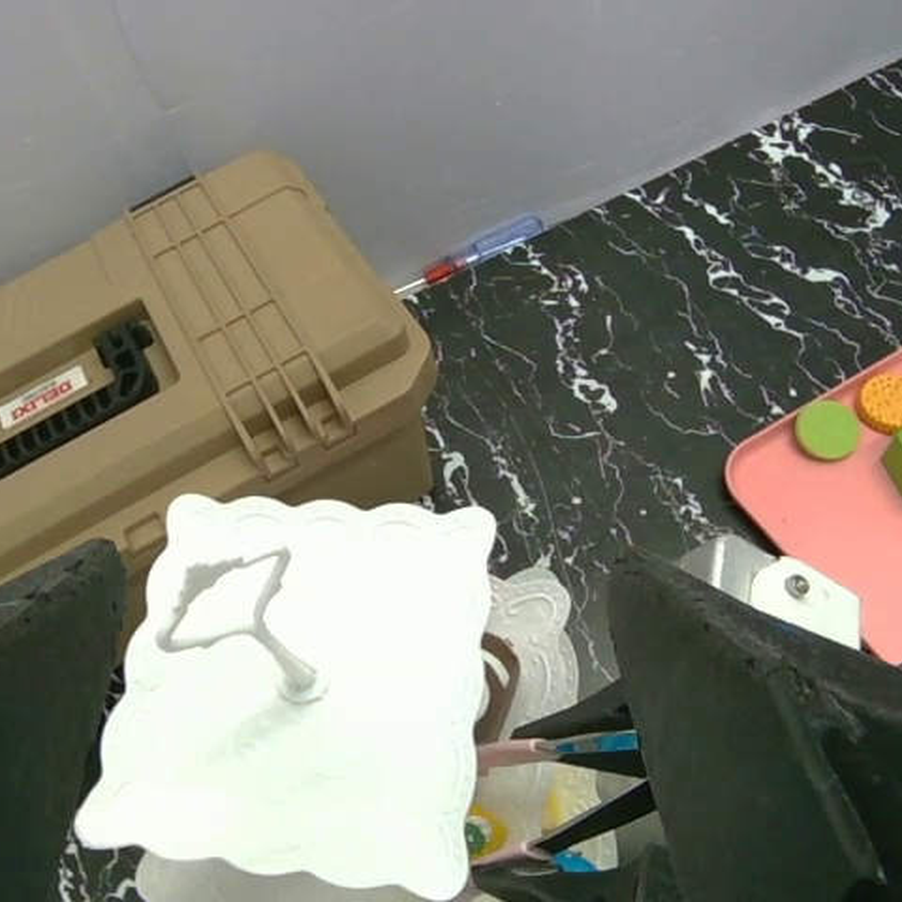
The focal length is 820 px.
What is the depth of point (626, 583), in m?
0.139
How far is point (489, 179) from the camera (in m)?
0.719
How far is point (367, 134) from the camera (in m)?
0.646
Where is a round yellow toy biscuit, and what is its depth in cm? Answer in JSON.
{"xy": [891, 399], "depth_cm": 59.0}
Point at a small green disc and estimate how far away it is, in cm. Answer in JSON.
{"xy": [825, 421], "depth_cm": 58.9}
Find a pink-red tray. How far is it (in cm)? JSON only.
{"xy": [825, 508], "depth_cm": 57.1}
